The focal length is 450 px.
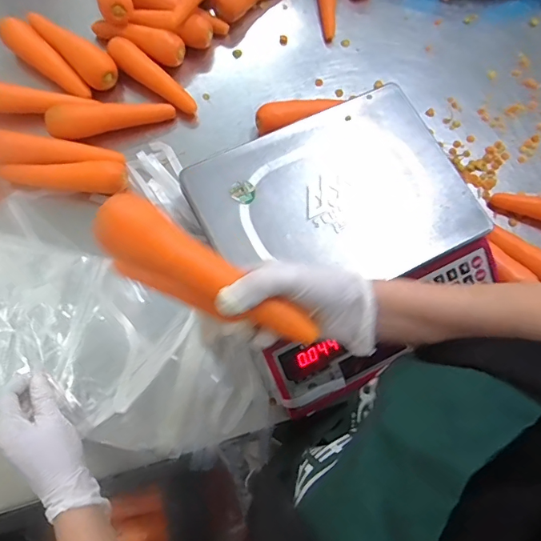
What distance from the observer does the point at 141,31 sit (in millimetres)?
658

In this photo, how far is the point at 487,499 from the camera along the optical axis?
8.32 inches

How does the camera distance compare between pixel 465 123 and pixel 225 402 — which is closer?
pixel 225 402

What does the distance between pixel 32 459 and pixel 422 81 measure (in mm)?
712

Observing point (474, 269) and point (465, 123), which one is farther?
point (465, 123)

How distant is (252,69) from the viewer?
686 mm

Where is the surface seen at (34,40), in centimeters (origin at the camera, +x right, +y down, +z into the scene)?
(-34.4, -33.6, 65.8)

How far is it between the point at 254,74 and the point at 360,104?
211mm

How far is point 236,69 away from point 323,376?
47.2 centimetres

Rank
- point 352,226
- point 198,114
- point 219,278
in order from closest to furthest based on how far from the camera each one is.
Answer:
point 219,278
point 352,226
point 198,114

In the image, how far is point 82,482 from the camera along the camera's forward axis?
401 millimetres

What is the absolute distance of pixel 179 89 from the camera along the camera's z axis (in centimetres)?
64.8

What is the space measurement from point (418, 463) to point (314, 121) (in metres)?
0.417

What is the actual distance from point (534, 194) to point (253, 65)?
452 mm

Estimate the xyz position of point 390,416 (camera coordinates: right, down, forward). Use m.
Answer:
(0.076, 0.092, 0.285)

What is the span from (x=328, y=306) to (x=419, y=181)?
252mm

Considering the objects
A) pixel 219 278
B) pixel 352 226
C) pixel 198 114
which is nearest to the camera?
pixel 219 278

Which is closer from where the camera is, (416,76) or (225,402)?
(225,402)

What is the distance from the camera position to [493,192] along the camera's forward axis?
640 mm

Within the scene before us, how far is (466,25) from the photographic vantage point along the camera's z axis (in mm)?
746

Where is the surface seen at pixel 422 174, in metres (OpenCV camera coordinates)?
(0.173, -0.109, 0.516)

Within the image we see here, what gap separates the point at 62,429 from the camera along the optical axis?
42.2 cm

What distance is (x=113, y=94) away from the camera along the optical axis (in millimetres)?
683
